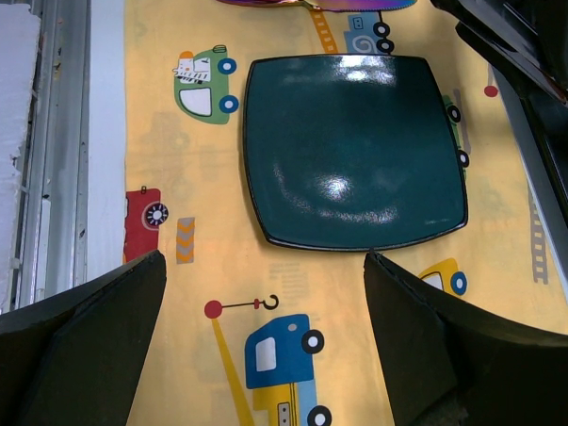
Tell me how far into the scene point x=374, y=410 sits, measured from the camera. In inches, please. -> 10.6in
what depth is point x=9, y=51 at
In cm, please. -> 33.8cm
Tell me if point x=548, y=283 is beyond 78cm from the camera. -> nope
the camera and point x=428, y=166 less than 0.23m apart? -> nope
